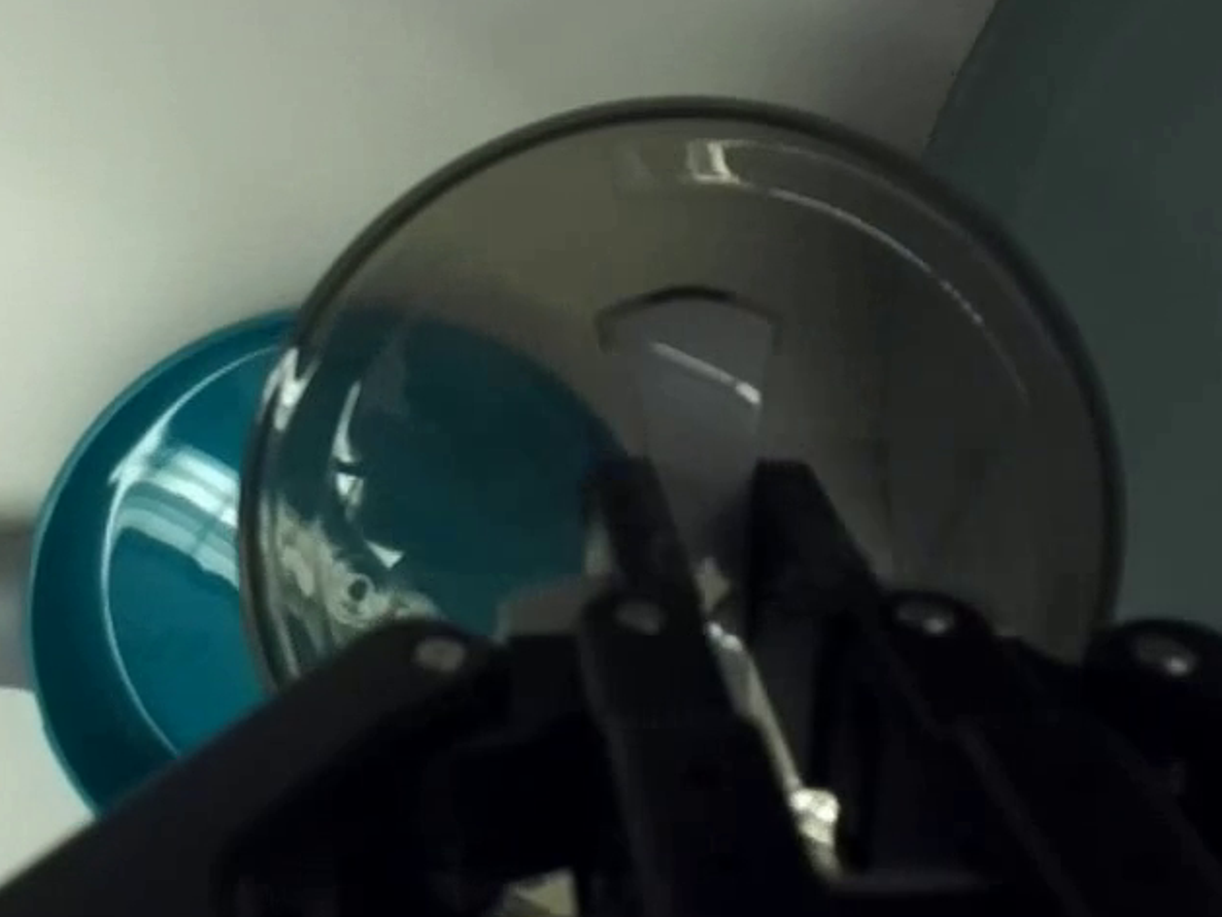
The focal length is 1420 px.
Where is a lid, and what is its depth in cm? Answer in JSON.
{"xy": [688, 286], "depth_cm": 17.8}
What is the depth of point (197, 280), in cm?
26.4
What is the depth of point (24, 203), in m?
0.261
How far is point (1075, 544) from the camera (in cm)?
18.7
